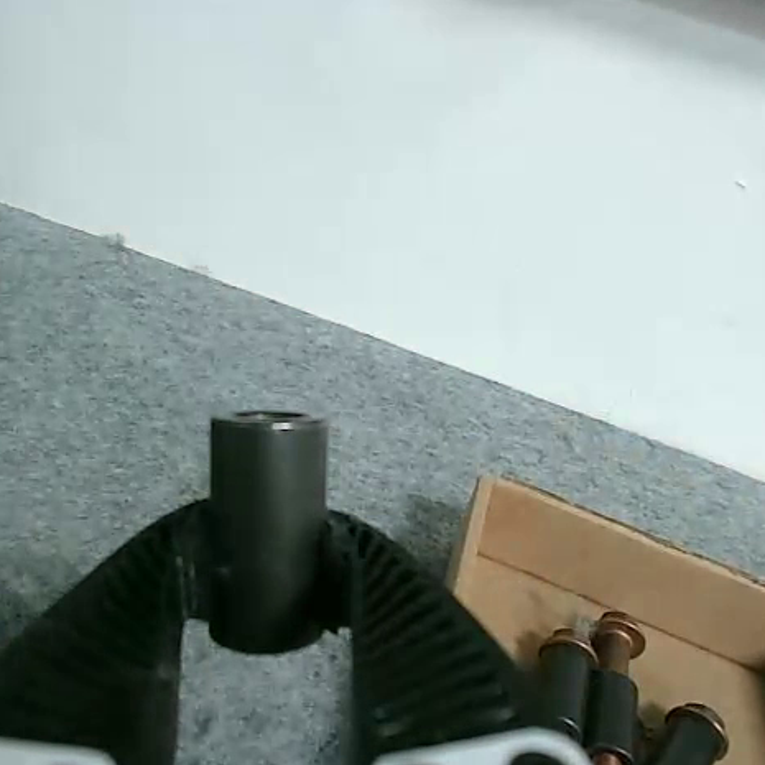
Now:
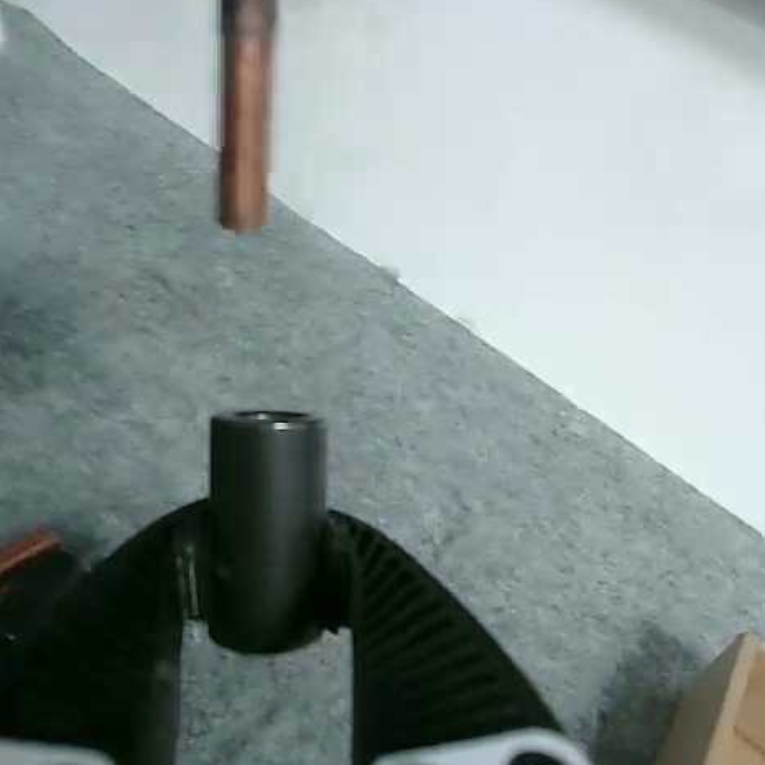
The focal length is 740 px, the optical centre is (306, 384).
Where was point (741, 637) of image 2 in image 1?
[478, 481]
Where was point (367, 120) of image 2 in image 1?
[37, 88]
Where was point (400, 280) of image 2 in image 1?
[125, 244]
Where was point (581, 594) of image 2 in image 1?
[348, 491]
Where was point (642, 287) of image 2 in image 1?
[343, 192]
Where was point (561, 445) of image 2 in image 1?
[313, 360]
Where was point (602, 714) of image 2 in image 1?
hidden
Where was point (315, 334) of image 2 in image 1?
[37, 321]
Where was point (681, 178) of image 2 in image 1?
[344, 80]
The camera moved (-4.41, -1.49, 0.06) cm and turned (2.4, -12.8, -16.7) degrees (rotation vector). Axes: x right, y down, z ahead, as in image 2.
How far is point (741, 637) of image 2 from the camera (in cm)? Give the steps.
Same point in image 1: (478, 481)
Lens distortion: small
With the camera's turn undone = (478, 481) rotated by (-2.4, 12.8, 16.7) degrees = (620, 596)
Parallax in x = 620 − 741 = -121 px
Pixels from centre = 620 − 306 = 314 px
Depth = (focal length × move right − pixels from centre × move ahead) ÷ parallax = (740 × (-4.41) − 314 × 0.06) ÷ (-121) = (-3263.4 − 18.84) ÷ (-121) = -3282.24 ÷ (-121) = 27.1 cm
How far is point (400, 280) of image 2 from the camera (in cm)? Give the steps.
Same point in image 1: (125, 244)
Lens distortion: small
With the camera's turn undone = (125, 244) rotated by (-2.4, 12.8, 16.7) degrees = (334, 257)
Parallax in x = 334 − 400 = -66 px
Pixels from centre = 334 − 306 = 28 px
Depth = (focal length × move right − pixels from centre × move ahead) ÷ parallax = (740 × (-4.41) − 28 × 0.06) ÷ (-66) = (-3263.4 − 1.68) ÷ (-66) = -3265.08 ÷ (-66) = 49.5 cm
